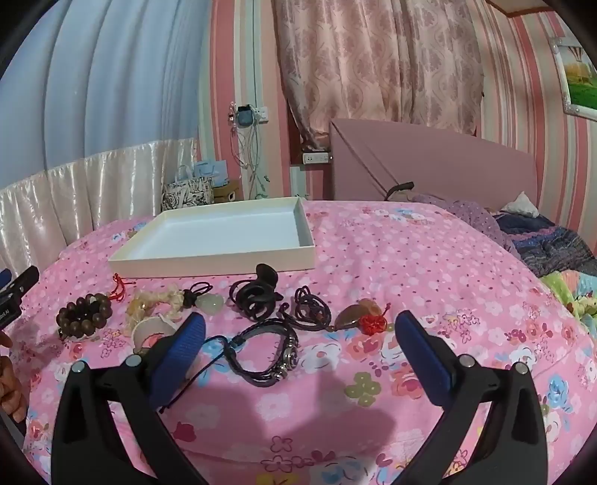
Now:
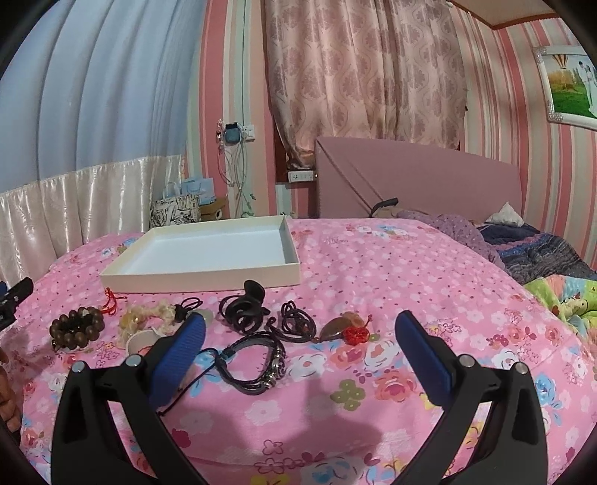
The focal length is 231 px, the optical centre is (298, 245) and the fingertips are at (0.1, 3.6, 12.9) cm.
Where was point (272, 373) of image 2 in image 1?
[283, 363]
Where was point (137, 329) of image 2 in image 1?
[144, 316]
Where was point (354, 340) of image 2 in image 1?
[370, 329]
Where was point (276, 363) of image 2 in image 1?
[288, 353]
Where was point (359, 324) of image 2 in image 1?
[376, 312]
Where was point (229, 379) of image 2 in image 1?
[238, 369]
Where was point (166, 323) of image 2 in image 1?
[174, 309]
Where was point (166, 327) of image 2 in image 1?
[174, 314]
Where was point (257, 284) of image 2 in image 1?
[269, 268]
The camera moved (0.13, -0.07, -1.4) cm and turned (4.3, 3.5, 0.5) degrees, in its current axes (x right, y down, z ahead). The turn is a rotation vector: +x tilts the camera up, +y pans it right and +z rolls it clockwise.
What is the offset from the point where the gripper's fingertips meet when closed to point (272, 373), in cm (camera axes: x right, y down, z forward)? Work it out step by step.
Match in image 1: (283, 363)
Lens distortion: too large to triangulate
Depth ≈ 17.0 cm
Right of the camera ≈ -2.2 cm
Down from the camera ≈ 10.6 cm
Offset = (right, down, depth) - fingertips = (-2.2, 10.6, 17.0) - (0.1, 3.6, 12.9) = (-2.3, 7.0, 4.1) cm
Between the fingers? no
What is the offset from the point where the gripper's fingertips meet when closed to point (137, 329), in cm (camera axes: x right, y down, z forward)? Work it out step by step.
Match in image 1: (144, 316)
Lens distortion: too large to triangulate
Depth ≈ 19.3 cm
Right of the camera ≈ -17.7 cm
Down from the camera ≈ 9.1 cm
Offset = (right, down, depth) - fingertips = (-17.7, 9.1, 19.3) - (0.1, 3.6, 12.9) = (-17.8, 5.5, 6.4) cm
Between the fingers? no
